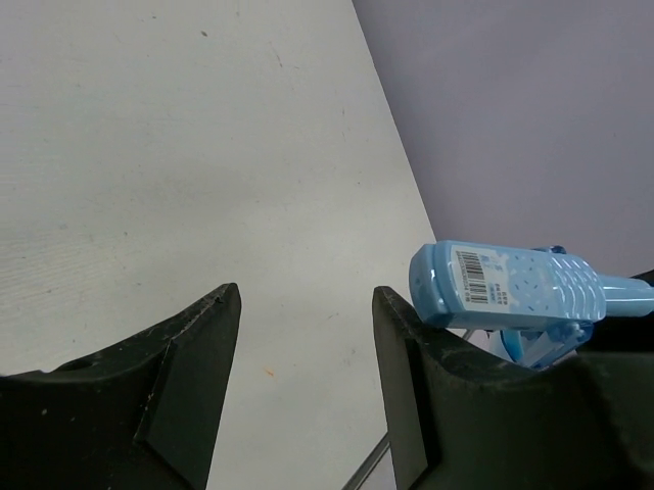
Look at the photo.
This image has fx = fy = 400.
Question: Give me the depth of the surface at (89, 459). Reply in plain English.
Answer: Roughly 6 centimetres.

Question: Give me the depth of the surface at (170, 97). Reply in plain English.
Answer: Roughly 36 centimetres.

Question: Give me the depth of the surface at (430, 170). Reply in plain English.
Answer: Roughly 76 centimetres.

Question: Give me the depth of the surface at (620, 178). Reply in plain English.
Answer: Roughly 60 centimetres.

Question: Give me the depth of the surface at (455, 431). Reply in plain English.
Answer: Roughly 6 centimetres.

